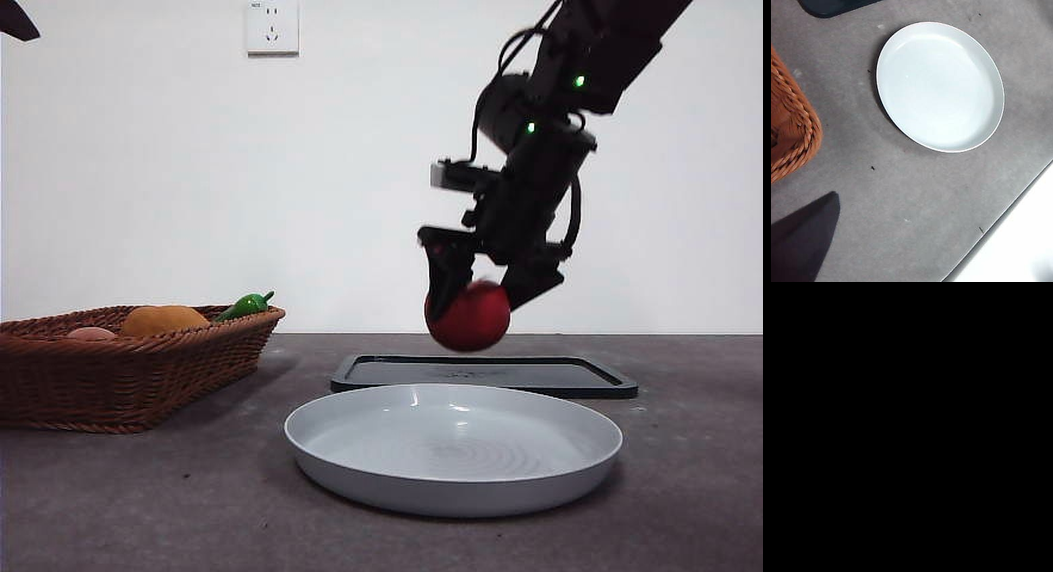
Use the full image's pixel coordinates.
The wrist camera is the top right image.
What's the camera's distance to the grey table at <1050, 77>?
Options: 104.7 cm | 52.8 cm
52.8 cm
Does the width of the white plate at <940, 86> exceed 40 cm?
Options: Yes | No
No
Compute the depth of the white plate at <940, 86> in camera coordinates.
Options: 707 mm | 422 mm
422 mm
